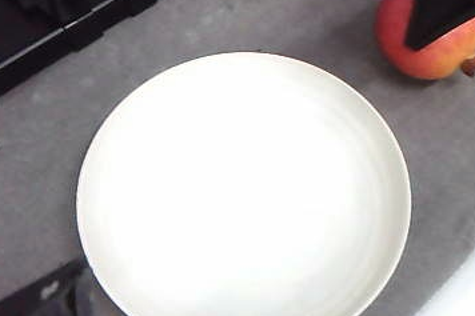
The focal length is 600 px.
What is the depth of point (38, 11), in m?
0.434
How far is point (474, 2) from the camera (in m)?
0.364
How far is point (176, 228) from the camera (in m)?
0.377
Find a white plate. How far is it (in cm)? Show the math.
Position in the image: (244, 183)
Opposite edges: (78, 205), (410, 205)
Apparent span = 410 − 78 = 332 px
Real span ≈ 20.2 cm
Depth = focal length × real span ÷ apparent span = 600 × 20.2 ÷ 332 = 36.5 cm
